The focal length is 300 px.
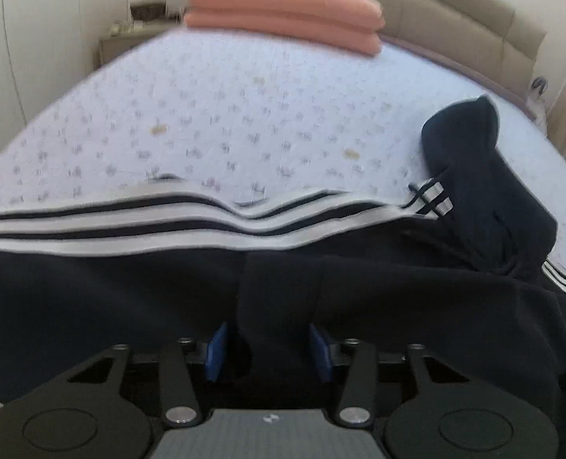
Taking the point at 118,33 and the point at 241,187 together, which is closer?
the point at 241,187

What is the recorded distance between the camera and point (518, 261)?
0.878ft

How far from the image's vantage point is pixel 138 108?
32.6cm

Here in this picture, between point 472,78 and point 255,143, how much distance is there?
60.71 inches

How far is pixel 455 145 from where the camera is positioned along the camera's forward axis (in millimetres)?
390

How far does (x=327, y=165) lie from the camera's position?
30.0 centimetres

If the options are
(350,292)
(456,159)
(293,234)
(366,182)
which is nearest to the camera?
(350,292)

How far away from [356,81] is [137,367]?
0.610 m

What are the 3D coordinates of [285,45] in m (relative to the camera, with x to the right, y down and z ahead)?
(0.010, -0.479, 0.666)

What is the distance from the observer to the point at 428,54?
3.836ft

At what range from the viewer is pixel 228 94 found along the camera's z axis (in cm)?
38.2

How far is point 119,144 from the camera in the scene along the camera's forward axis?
26.9 cm

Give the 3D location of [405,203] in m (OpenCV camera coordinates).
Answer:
(0.122, -0.028, 0.283)

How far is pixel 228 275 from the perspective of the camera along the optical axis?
16.0 cm

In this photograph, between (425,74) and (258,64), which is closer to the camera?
(258,64)

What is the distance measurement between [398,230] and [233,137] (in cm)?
19.0

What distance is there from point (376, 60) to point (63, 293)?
93.5cm

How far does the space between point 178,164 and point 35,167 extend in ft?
0.545

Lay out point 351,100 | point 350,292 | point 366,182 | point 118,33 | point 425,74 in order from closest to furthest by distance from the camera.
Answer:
point 350,292, point 366,182, point 351,100, point 425,74, point 118,33

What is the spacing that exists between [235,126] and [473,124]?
404 millimetres

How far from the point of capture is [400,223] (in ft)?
0.784

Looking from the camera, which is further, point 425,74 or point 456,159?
point 425,74

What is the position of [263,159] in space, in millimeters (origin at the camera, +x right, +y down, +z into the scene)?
(-19, -68, 285)
